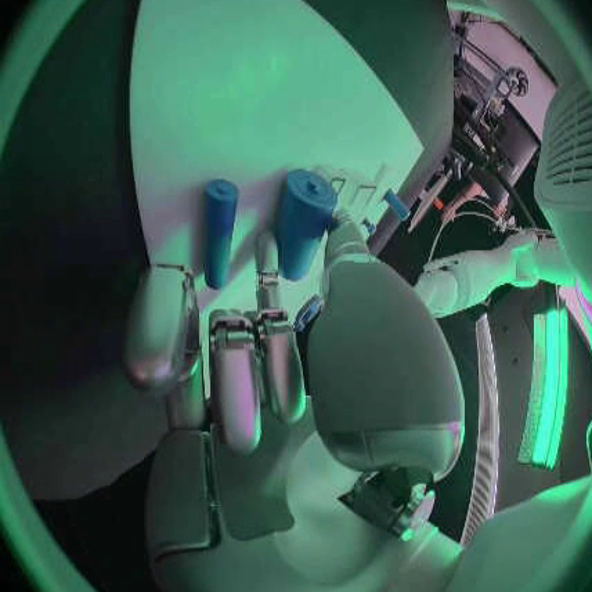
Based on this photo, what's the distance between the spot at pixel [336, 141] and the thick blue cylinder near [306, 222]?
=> 2.2 inches
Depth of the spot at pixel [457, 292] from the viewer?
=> 12.9 inches
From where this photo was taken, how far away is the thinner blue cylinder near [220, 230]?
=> 3.1 inches
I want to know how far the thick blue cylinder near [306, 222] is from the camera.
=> 4.4 inches
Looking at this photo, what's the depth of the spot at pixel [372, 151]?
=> 5.9 inches
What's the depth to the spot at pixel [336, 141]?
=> 4.4 inches
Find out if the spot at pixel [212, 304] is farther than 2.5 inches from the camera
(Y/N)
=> Y
